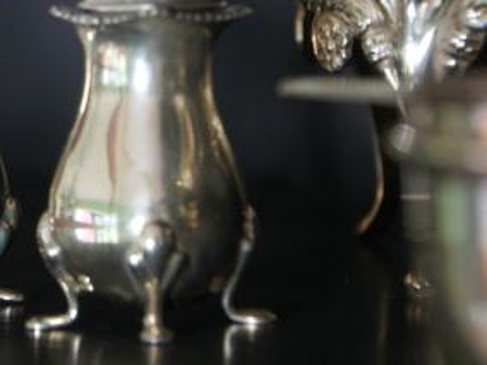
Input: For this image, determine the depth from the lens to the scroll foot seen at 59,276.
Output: approximately 0.496 metres
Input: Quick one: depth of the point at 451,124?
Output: approximately 0.435 metres
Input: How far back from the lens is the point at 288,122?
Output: approximately 0.690 metres
